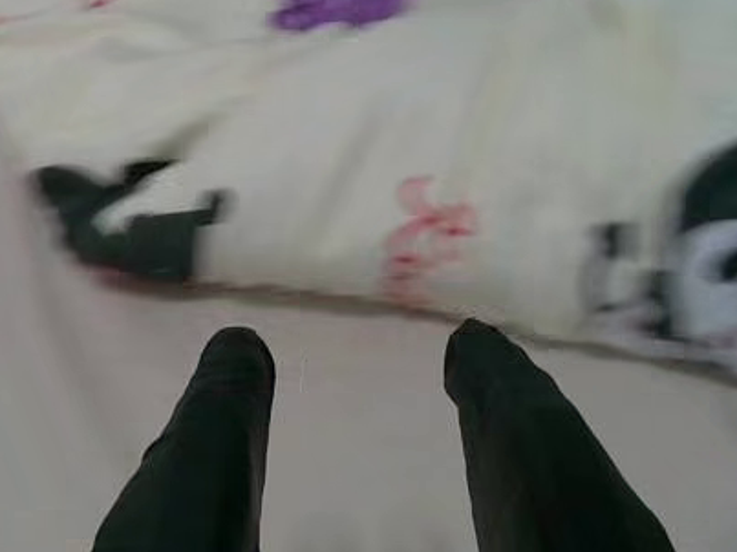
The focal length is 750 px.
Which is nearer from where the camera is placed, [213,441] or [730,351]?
[213,441]

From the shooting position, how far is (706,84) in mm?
376

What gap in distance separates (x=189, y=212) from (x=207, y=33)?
191 millimetres

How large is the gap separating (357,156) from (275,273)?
0.076m

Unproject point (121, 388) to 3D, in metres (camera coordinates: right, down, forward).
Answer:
(-0.140, 0.064, 0.416)

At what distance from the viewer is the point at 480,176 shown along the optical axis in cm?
37.5

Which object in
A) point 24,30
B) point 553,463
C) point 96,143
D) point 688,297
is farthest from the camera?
point 24,30

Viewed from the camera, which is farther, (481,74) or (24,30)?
(24,30)

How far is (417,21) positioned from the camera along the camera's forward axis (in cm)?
41.8

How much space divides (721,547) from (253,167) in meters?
0.281

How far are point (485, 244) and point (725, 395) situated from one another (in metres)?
0.139

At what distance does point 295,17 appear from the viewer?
528mm

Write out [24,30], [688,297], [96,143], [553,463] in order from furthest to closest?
[24,30]
[96,143]
[688,297]
[553,463]

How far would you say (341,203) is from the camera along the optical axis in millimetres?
380

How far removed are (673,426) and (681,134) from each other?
14.1cm

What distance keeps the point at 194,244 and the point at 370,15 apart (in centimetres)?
23.3

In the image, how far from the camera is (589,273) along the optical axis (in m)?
0.367

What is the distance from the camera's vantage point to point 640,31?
0.402 meters

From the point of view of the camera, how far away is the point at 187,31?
1.711 feet

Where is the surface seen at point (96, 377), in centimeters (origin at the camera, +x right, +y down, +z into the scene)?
(-15.6, 5.8, 42.1)

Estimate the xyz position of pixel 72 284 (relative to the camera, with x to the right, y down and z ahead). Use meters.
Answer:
(-0.187, 0.005, 0.459)

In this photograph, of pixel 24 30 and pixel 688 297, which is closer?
pixel 688 297

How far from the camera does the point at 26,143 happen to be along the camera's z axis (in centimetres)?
47.4
